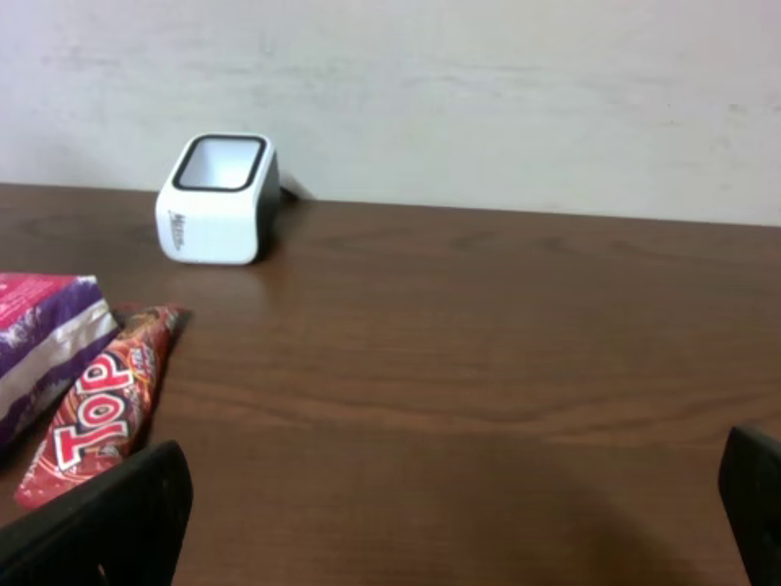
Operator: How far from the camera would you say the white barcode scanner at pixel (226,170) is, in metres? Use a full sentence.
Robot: The distance between the lens and the white barcode scanner at pixel (226,170) is 0.487 m.
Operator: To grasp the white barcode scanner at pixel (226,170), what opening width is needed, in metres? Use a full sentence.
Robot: The width across the white barcode scanner at pixel (226,170) works out to 0.088 m.
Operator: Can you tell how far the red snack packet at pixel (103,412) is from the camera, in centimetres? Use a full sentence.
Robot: The red snack packet at pixel (103,412) has a depth from the camera of 29.4 cm.
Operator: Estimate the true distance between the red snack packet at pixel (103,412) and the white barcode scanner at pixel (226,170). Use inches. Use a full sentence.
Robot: In the real scene, the red snack packet at pixel (103,412) and the white barcode scanner at pixel (226,170) are separated by 10.4 in, point to point.
